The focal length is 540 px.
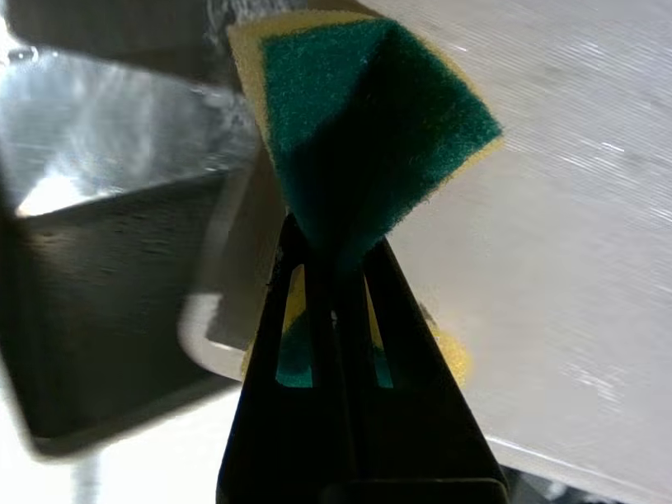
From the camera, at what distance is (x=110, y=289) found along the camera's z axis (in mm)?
331

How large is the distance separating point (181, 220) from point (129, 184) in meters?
0.051

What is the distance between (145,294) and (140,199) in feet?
0.379

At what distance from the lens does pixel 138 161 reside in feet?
1.323

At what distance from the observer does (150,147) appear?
0.405 meters

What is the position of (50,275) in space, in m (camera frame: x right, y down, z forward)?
(-0.187, 0.015, 0.335)

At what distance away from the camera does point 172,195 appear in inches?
16.89

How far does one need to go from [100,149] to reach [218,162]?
0.097 m

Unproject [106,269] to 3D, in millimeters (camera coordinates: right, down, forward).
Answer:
(-155, 12, 348)

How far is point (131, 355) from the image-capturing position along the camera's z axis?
28.4 centimetres

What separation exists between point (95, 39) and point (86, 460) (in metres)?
0.274

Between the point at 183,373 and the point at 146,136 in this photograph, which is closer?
the point at 183,373

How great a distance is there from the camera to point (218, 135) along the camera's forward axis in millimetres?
435

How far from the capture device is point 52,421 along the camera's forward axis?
23.8 centimetres

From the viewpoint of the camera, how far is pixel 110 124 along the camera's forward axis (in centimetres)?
38.0

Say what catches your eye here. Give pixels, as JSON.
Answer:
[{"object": "sponge", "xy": [364, 114]}, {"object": "board", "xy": [618, 230]}]
